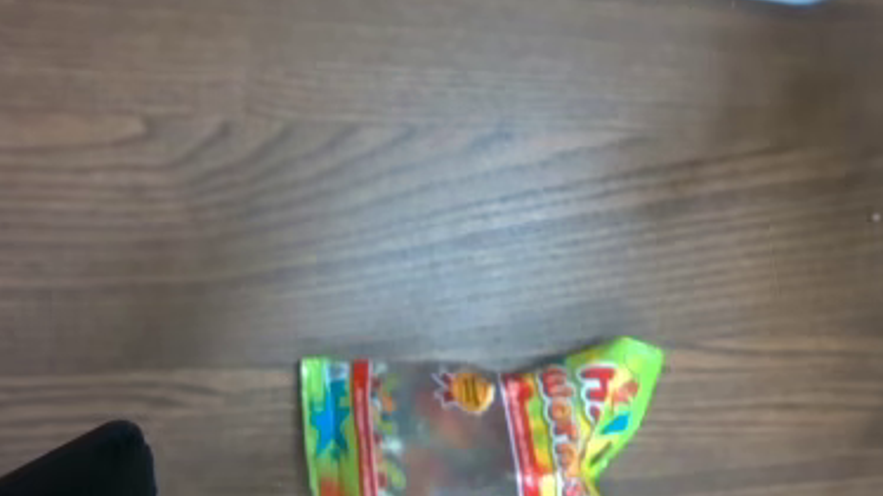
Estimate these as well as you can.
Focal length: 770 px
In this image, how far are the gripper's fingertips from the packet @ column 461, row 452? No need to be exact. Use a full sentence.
The straight-line distance between the gripper tips and the packet @ column 461, row 452 is 0.28 metres.

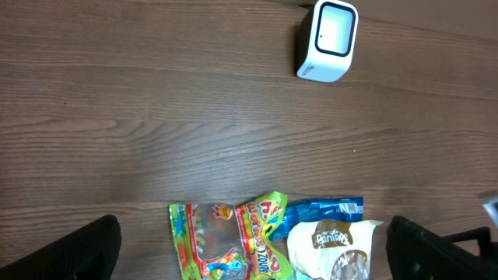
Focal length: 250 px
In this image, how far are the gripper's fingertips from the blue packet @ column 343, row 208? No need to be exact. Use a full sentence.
The straight-line distance between the gripper tips and the blue packet @ column 343, row 208 is 0.38 metres.

